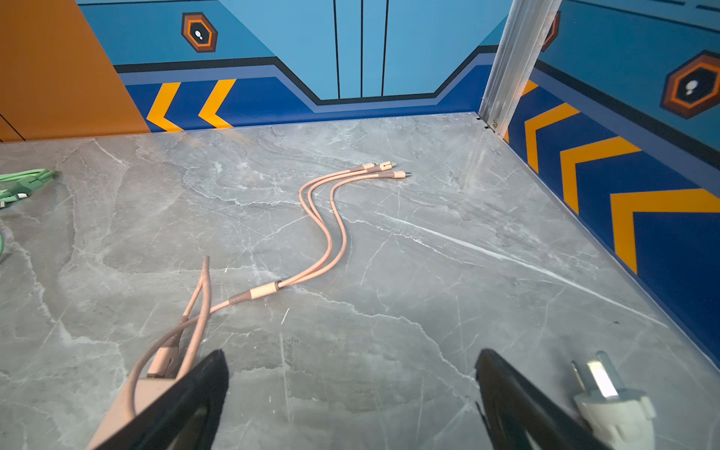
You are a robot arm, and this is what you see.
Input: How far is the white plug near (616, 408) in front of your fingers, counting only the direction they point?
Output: around 0.015 meters
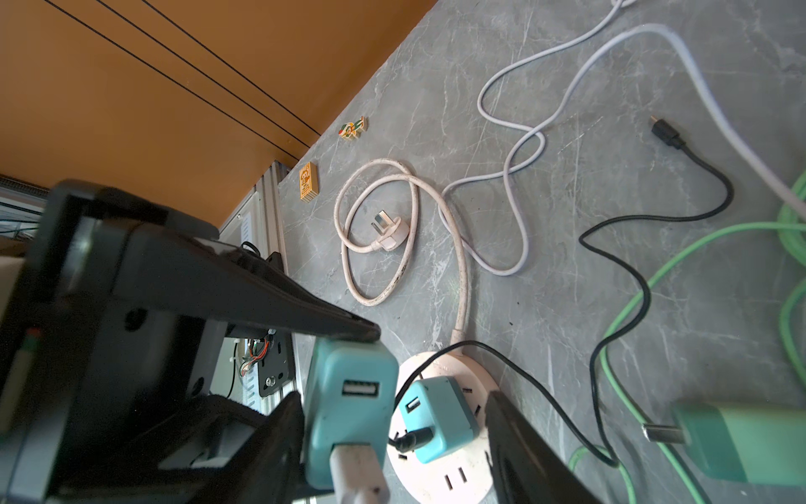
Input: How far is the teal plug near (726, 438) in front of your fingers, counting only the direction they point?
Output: around 0.016 meters
